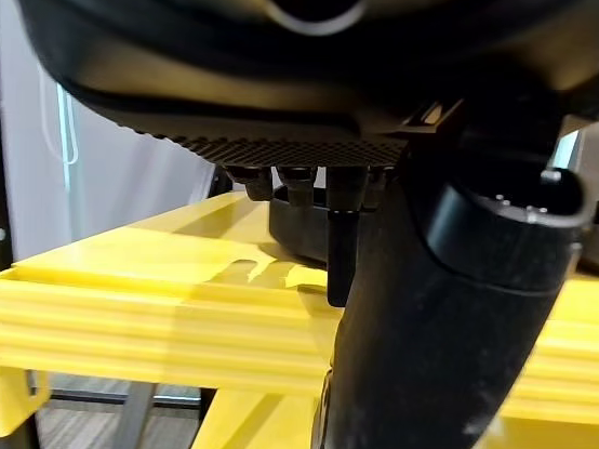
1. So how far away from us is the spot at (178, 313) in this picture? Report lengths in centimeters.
About 17.2cm from the camera.
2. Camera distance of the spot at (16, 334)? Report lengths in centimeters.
Its depth is about 18.1cm.
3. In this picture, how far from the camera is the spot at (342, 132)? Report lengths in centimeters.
Its depth is about 6.4cm.
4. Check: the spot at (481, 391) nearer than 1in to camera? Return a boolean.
false
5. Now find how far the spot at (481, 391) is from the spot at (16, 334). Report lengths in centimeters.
About 21.9cm, straight-line.
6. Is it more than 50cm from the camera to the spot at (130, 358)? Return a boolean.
false
